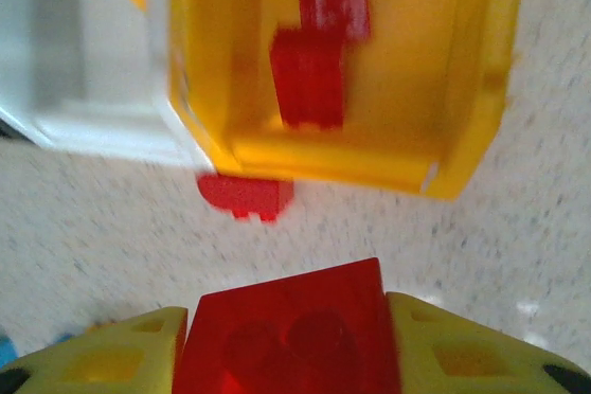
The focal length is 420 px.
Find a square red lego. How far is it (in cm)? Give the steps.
Pixel: (296, 346)
Endpoints: (187, 338), (393, 338)
Size in the image = 393 - 187 = 206 px
True size ≈ 3.7 cm
Distance = focal length × true size / size in the image = 420 × 3.7 / 206 = 7.5 cm
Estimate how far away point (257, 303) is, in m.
0.083
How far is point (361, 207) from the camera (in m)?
0.235
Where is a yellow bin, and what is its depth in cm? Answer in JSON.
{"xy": [427, 82], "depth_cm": 20.7}
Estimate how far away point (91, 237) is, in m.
0.302
